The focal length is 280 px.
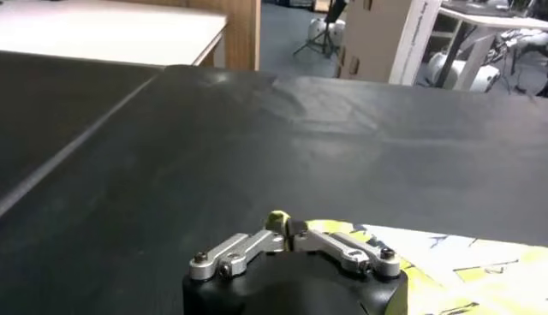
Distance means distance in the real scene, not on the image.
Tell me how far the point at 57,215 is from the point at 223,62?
930mm

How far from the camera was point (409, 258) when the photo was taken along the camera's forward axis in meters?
0.24

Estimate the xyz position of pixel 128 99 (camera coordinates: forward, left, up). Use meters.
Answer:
(0.402, 0.209, 0.084)

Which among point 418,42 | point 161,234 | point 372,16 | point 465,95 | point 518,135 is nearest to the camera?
point 161,234

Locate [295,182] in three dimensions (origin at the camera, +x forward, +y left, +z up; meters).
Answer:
(0.287, -0.022, -0.025)

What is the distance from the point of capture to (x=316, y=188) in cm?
28.2

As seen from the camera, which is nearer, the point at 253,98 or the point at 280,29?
the point at 253,98

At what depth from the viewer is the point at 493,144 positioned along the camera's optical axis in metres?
0.37

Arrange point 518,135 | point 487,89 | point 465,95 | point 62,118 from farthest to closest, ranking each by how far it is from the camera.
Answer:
point 487,89
point 465,95
point 518,135
point 62,118

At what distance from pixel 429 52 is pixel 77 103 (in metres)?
3.94

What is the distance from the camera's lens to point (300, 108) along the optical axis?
16.40 inches

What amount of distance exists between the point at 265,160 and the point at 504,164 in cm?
29.1

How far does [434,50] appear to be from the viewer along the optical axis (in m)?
3.48

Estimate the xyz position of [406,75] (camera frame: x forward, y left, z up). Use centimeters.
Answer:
(112.6, -53.2, 33.2)

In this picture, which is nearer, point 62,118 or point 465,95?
point 62,118

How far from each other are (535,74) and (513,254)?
13.407 ft

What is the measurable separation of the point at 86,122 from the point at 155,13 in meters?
0.72

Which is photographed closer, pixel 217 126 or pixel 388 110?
pixel 217 126

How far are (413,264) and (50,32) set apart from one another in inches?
33.73

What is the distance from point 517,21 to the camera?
1142 mm

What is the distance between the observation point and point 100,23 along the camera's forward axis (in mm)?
752

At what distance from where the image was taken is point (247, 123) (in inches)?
14.68

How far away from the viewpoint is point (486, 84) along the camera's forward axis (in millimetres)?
2473
